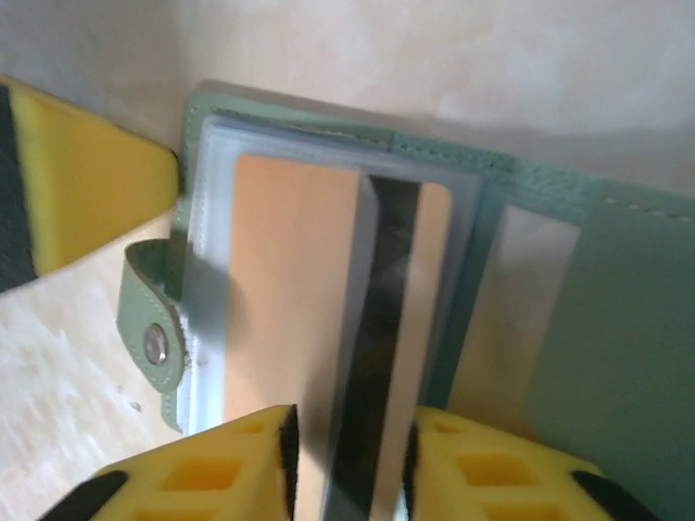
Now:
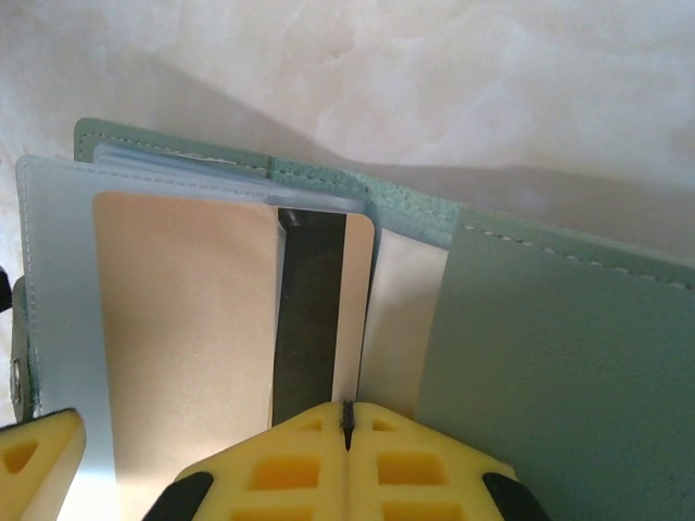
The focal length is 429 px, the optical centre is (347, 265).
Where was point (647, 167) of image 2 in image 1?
out of view
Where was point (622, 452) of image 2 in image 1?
out of view
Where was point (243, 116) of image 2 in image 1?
[351, 94]
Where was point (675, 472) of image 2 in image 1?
out of view
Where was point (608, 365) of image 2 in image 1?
out of view
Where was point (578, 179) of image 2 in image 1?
out of view
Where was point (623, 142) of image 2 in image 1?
out of view
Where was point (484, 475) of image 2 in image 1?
on the gripper
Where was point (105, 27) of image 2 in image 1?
out of view
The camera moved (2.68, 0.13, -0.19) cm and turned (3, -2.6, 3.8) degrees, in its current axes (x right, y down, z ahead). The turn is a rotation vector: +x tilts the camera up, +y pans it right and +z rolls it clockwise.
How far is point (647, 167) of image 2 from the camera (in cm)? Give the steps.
In image 1: out of view, so can't triangulate
Estimated depth ~ 6.4 cm
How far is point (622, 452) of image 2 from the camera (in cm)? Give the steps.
In image 1: out of view, so can't triangulate
Estimated depth ~ 6.5 cm
